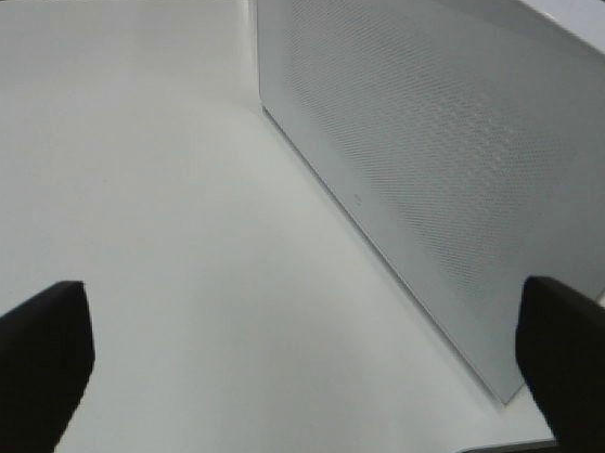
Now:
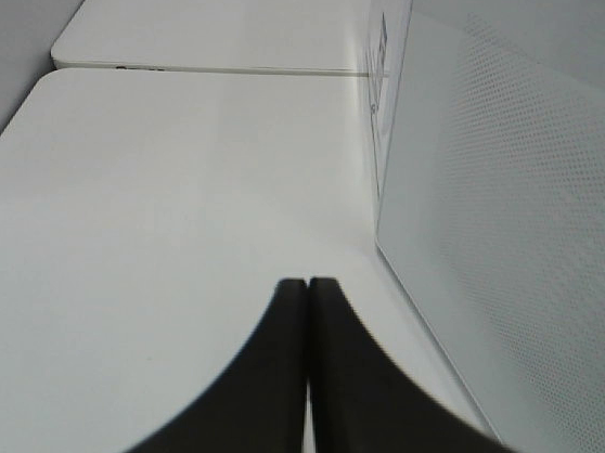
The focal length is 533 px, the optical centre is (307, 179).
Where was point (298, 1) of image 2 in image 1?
out of view
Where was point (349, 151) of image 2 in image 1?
[242, 49]
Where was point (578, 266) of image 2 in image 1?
[345, 58]
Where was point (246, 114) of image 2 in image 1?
[160, 28]
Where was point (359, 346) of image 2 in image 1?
on the gripper
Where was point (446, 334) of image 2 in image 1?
[304, 148]
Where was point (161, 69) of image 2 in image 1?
out of view
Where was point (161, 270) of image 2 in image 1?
[105, 133]
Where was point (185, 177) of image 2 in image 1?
[115, 73]
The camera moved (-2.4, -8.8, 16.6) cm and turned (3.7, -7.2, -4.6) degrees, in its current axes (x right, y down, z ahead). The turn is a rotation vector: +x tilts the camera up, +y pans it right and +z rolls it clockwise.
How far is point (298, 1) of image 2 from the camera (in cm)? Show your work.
In image 1: out of view, so can't triangulate
Estimated depth ≈ 68.5 cm
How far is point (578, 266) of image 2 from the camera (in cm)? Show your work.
In image 1: (345, 58)
Lens distortion: small
Corrected for the turn = (345, 58) rotated by (-3.7, 7.2, 4.6) degrees = (421, 98)
Parallax in y = 98 − 266 = -168 px
Pixels from centre = 98 − 179 = -81 px
Depth = (focal length × move down − pixels from centre × move ahead) ÷ parallax = (533 × (-8.8) − (-81) × 16.6) ÷ (-168) = (-4690.4 − (-1344.6)) ÷ (-168) = -3345.8 ÷ (-168) = 19.9 cm
